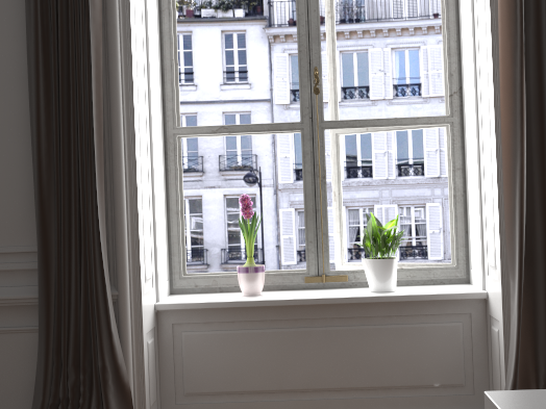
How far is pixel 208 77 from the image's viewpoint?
288 inches

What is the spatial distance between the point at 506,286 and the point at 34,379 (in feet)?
6.50

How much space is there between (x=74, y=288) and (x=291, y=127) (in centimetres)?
135

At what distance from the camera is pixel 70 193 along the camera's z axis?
3.76 meters

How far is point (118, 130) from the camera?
3.77 metres

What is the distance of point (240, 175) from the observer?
733cm

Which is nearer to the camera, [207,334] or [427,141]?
[207,334]

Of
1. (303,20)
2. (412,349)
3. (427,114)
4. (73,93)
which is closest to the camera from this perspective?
(73,93)

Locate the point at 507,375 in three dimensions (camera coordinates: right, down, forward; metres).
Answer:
(0.93, 0.68, 3.66)

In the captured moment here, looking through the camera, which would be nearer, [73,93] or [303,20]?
[73,93]

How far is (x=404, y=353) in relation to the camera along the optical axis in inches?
163

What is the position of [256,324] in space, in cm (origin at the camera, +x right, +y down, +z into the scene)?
(-7, 54, 416)

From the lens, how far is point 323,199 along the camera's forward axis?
445 centimetres

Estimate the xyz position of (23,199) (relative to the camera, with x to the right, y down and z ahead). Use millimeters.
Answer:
(-1039, -22, 3841)

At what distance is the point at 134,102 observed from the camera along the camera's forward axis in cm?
383

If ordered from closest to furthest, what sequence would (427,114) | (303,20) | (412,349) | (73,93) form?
(73,93)
(412,349)
(303,20)
(427,114)

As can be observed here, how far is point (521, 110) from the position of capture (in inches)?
142

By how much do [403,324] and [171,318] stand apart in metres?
1.05

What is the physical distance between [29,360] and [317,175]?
1.58 meters

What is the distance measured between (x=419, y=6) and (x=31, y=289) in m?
4.48

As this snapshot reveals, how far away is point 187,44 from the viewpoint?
7.28m

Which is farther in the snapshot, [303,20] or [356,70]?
[356,70]

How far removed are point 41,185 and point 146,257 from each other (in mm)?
551
